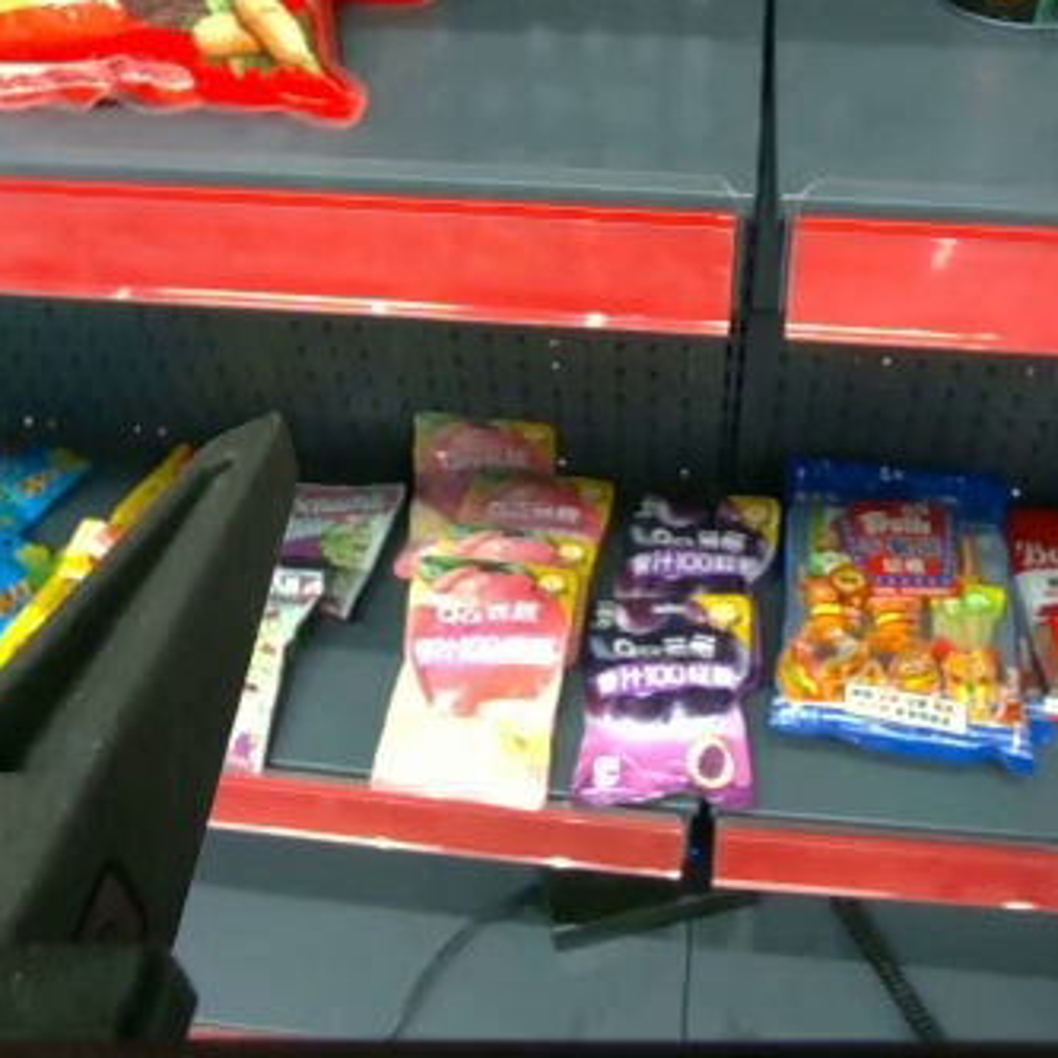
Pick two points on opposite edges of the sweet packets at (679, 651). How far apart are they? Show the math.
True size ≈ 11.3 cm
Edge pixels: (589, 642), (760, 660)
Size in the image = √((760 − 589)² + (660 − 642)²) = 172 px
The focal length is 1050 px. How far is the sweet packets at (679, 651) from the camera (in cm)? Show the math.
Distance = focal length × true size ÷ size in the image = 1050 × 11.3 ÷ 172 = 69.0 cm
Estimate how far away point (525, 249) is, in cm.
35.4
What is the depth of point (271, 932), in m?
0.934
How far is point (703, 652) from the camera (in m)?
0.688
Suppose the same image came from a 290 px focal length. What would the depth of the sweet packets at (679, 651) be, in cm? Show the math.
Distance = focal length × true size ÷ size in the image = 290 × 11.3 ÷ 172 = 19.1 cm
